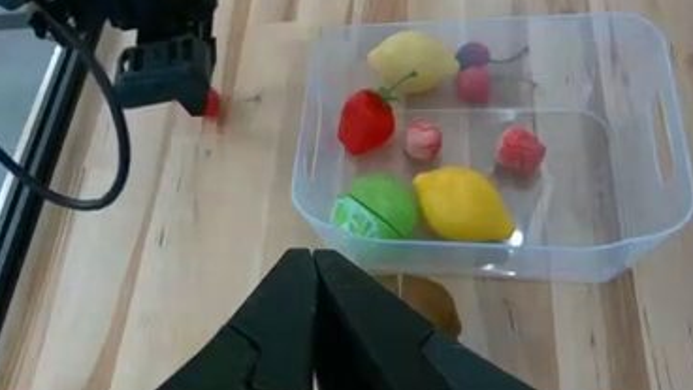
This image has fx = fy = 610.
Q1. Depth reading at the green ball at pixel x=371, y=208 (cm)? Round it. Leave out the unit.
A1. 38

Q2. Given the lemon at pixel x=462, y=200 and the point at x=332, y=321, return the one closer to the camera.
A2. point at x=332, y=321

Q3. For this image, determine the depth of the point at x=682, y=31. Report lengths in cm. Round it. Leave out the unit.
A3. 44

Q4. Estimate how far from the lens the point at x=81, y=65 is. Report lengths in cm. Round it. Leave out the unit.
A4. 50

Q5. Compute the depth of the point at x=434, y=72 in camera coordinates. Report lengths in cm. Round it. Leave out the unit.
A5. 43

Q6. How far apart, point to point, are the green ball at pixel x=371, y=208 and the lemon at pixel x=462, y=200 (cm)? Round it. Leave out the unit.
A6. 5

